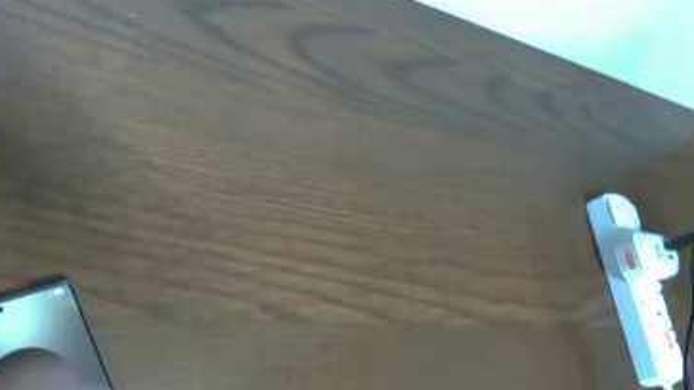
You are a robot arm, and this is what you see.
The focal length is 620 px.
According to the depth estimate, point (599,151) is 76 cm from the camera.
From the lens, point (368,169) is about 53 cm away.
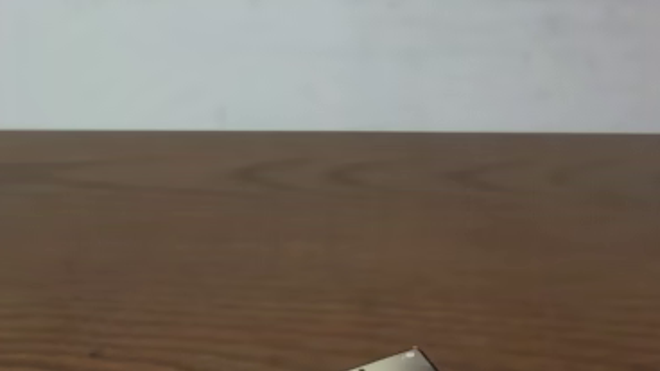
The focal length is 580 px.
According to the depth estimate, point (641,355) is 35 cm from the camera.
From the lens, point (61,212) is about 45 cm away.
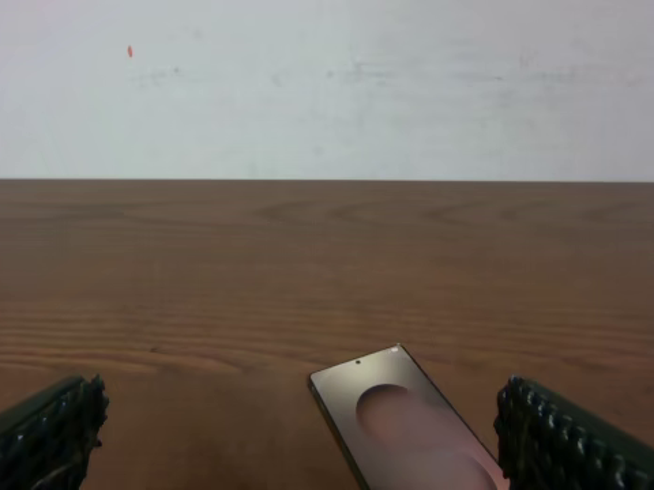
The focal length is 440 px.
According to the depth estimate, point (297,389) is 30 cm from the camera.
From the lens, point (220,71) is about 54 cm away.
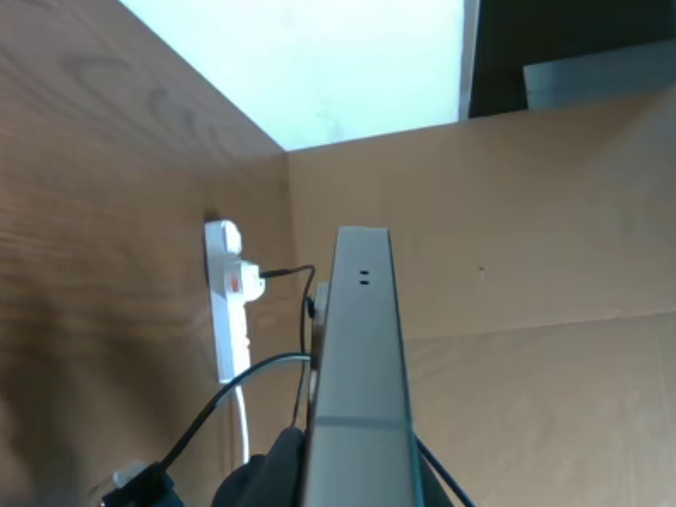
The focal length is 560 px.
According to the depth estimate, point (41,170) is 43 cm from the camera.
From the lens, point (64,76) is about 47 cm away.
